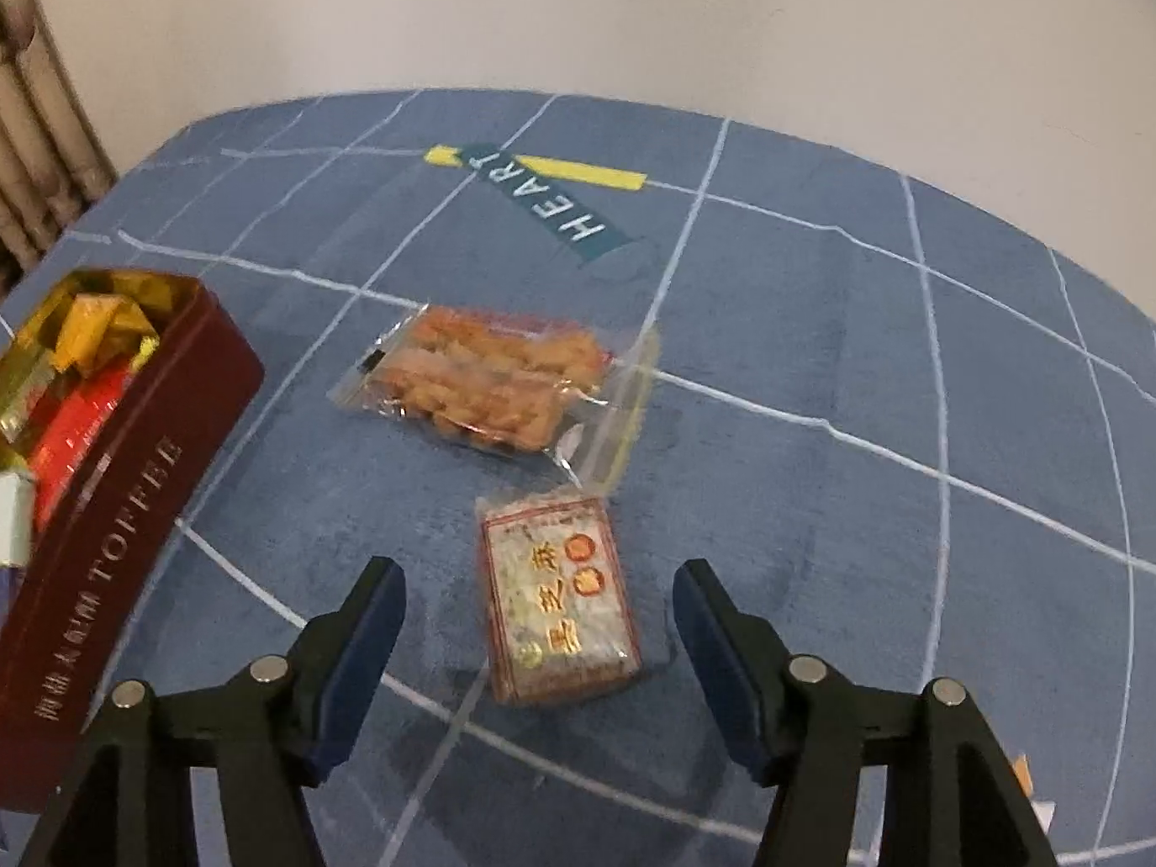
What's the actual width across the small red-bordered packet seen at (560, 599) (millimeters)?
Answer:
32 mm
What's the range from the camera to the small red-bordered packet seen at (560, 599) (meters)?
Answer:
0.114 m
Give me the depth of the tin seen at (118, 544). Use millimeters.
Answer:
134 mm
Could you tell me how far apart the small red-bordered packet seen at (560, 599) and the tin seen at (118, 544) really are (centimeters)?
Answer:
15.3 cm
